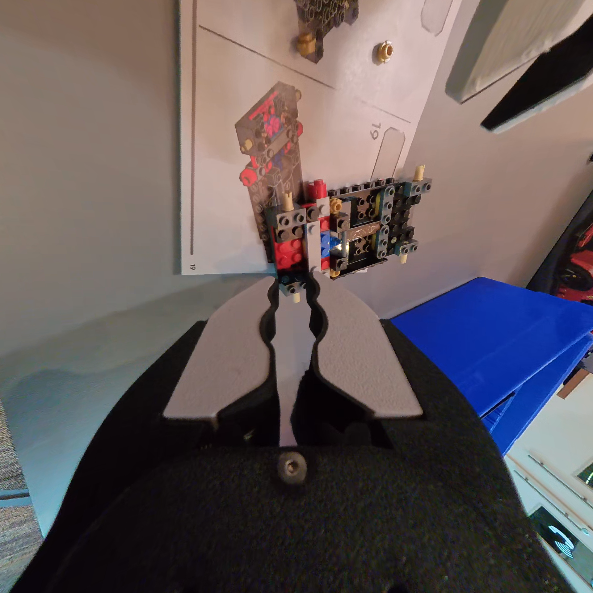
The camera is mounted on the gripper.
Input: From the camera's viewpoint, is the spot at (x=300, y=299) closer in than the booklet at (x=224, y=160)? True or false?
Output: False
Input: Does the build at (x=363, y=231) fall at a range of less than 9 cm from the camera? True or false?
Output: False
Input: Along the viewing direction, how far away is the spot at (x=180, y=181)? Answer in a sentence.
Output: I'd estimate 10.7 cm.
